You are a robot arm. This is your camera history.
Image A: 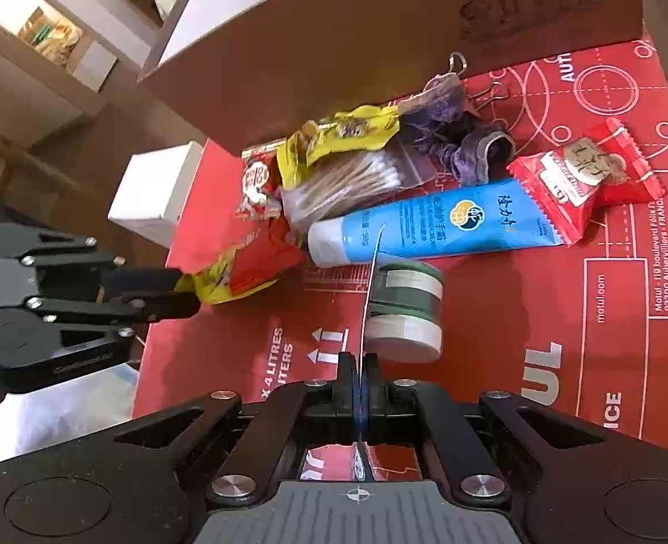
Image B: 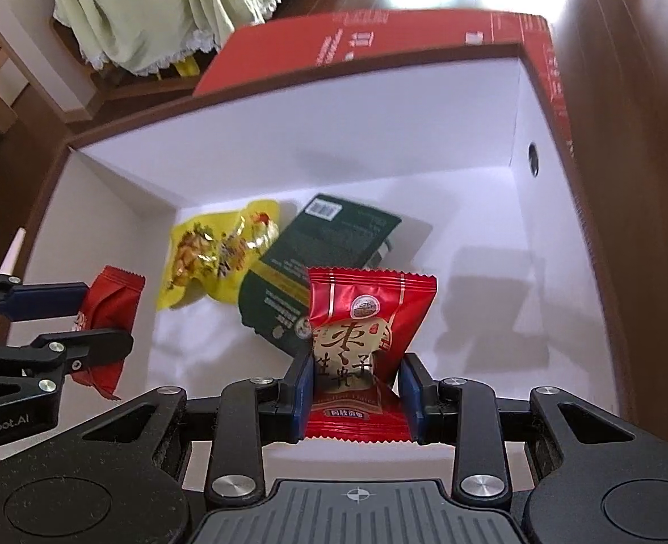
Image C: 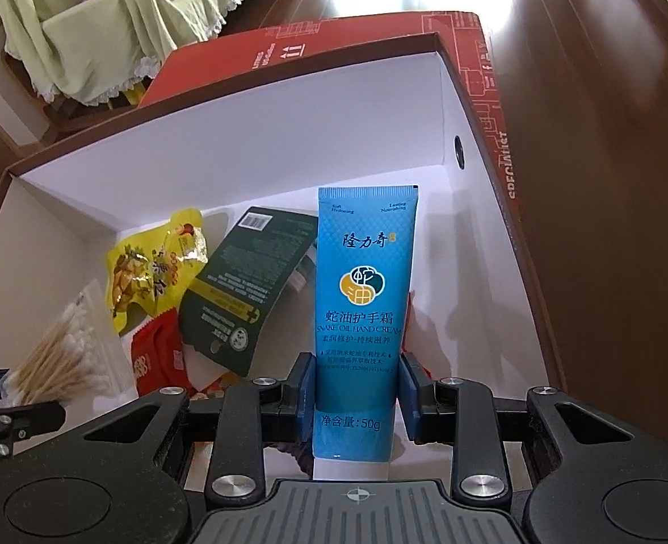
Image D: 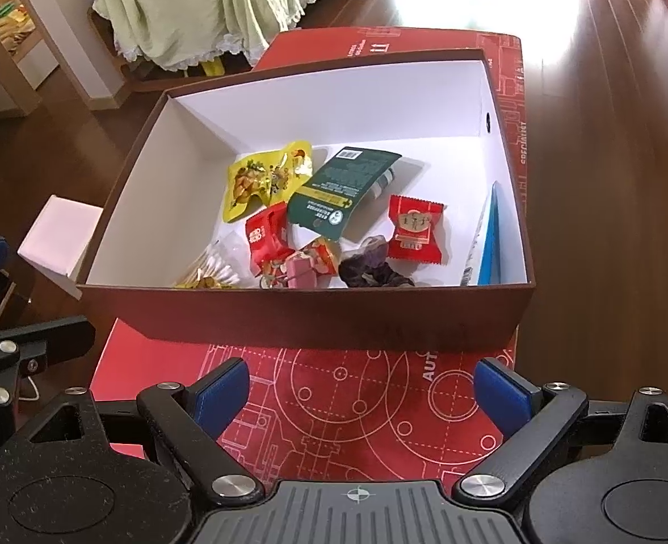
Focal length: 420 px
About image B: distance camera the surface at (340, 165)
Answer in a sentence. Relative to the camera, the surface at (340, 165) sits at a depth of 297 millimeters.
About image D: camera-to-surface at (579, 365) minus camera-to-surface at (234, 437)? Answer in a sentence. Seen from the camera, the surface at (579, 365) lies further off than the surface at (234, 437) by about 563 millimeters.
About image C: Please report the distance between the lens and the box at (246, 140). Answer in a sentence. The box at (246, 140) is at a depth of 261 millimeters.
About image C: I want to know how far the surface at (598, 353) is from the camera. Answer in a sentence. Seen from the camera, the surface at (598, 353) lies at a depth of 808 millimeters.
